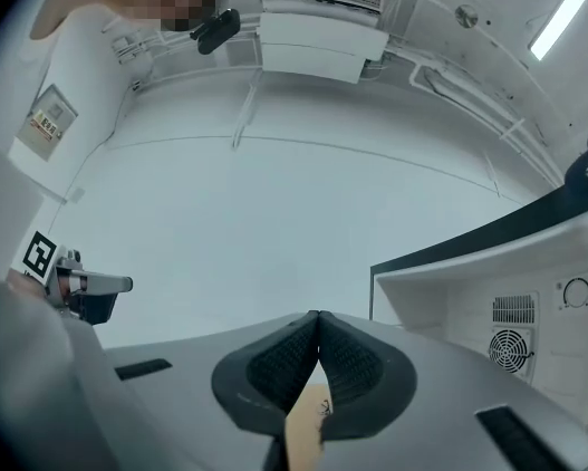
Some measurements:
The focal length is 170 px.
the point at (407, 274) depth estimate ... 21.8 cm
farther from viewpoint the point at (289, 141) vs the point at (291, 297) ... the point at (289, 141)
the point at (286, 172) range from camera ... 103.3 cm
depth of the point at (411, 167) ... 104.7 cm
